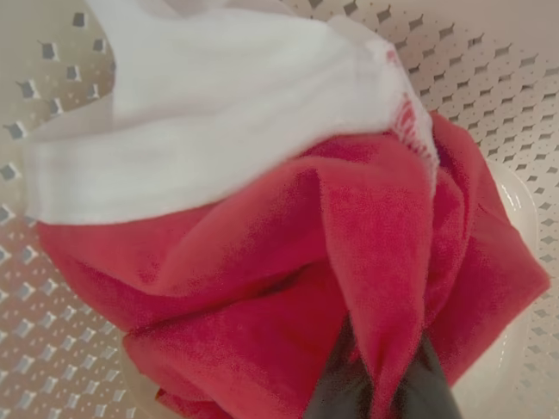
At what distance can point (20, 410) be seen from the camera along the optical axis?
0.624ft

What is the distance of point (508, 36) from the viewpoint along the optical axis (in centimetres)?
13.4

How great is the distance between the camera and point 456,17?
0.134 meters

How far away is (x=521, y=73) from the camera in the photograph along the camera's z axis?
0.480 ft

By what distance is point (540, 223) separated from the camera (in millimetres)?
196

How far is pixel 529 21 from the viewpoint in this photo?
0.125 meters

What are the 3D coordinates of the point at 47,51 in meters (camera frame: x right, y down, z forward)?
(-0.075, -0.052, 0.160)

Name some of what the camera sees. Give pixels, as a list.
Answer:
- clothes (243,282)

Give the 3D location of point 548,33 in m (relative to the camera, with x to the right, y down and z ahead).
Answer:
(0.088, -0.060, 0.127)

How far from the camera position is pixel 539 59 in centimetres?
13.7

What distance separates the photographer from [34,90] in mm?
169
